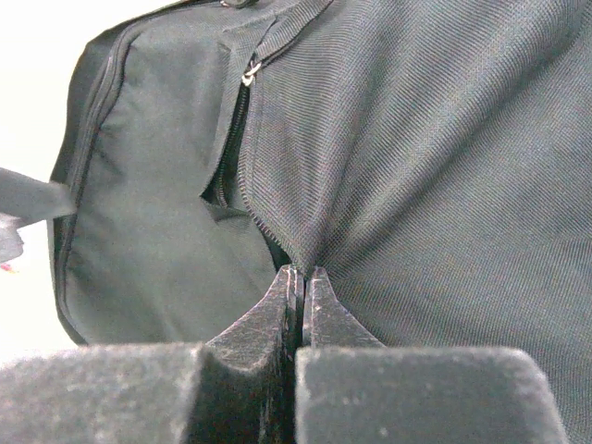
Q1. Please tell me the depth of the spot at (573,330) as seen from the camera. (Unit: mm) Roughly is fine. Tell me briefly.
A1. Roughly 173 mm.

Q2. Find the distance between the spot at (499,298) and the camera. (Unit: mm) Roughly is fine. Answer in a sentence.
A2. Its depth is about 179 mm.

Q3. How far are the spot at (489,339) and the spot at (403,129) from each other? (Unit: mm) Roughly is fine. Tell me briefly.
A3. Just about 103 mm.

Q4. So how far away from us is the spot at (403,129) in this picture? (Unit: mm) Roughly is fine. Answer in a sentence.
A4. Its depth is about 166 mm.

Q5. distance from the spot at (573,330) to the spot at (492,264)? (Unit: mm) Roughly is fine. Answer in a sentence.
A5. The distance is about 46 mm.

Q6. Quick check: how far is the spot at (499,298) from the spot at (505,284)? (Unit: mm) Roughly is fine. Tell me briefly.
A6. About 7 mm apart.

Q7. How far away from the viewer does the spot at (505,284) sit? (Unit: mm) Roughly is fine. Answer in a sentence.
A7. Its depth is about 179 mm.

Q8. Along the viewing direction, how far away is the spot at (589,282)? (Unit: mm) Roughly is fine. Answer in a sentence.
A8. I'd say 173 mm.

